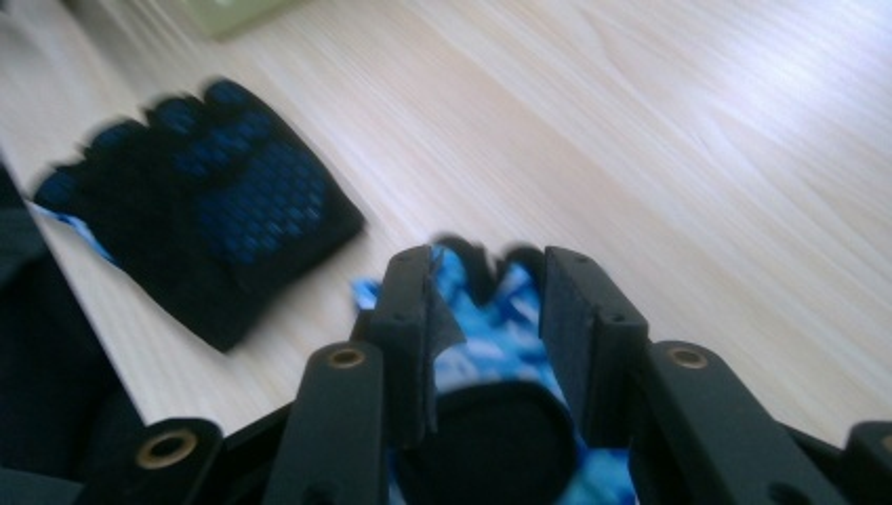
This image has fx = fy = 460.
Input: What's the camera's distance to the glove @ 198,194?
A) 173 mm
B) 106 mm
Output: A) 173 mm
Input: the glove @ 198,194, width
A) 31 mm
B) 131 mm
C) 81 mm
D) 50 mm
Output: C) 81 mm
